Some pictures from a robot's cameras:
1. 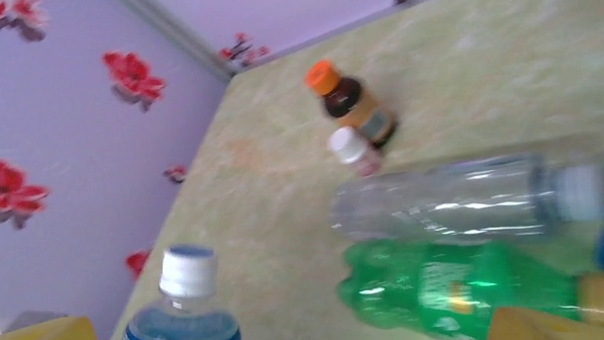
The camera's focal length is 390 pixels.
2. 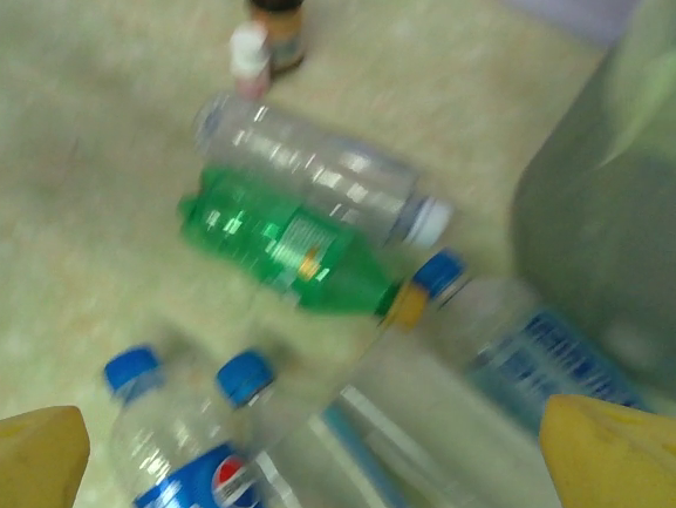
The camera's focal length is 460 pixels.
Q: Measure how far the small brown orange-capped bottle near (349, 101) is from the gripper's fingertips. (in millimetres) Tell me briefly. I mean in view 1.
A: Roughly 283 mm.
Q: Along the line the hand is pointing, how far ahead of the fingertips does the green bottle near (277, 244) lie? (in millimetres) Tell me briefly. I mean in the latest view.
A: About 170 mm along the axis.
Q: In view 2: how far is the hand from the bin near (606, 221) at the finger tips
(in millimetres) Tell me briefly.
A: I'd put it at 205 mm.
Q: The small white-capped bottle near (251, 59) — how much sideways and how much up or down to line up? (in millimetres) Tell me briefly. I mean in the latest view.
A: 42 mm to the left and 55 mm up, then it's aligned.
